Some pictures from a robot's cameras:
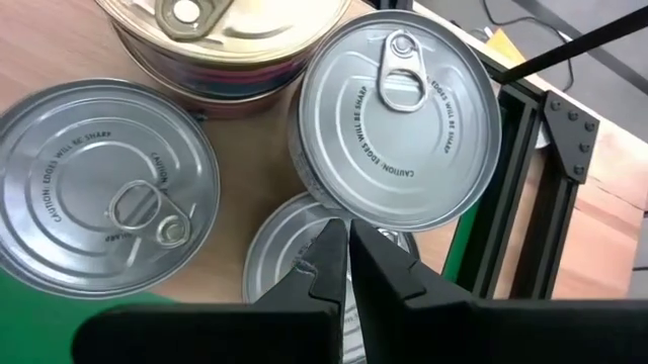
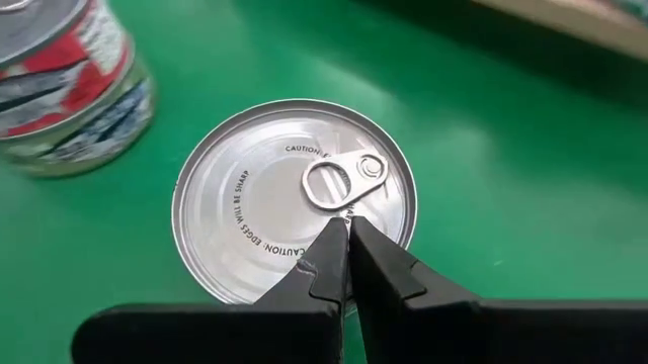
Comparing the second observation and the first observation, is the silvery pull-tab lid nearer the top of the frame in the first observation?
Yes.
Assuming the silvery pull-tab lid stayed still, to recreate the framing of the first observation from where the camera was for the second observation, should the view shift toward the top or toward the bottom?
Toward the bottom.
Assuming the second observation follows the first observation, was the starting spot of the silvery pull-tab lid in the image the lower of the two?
No.
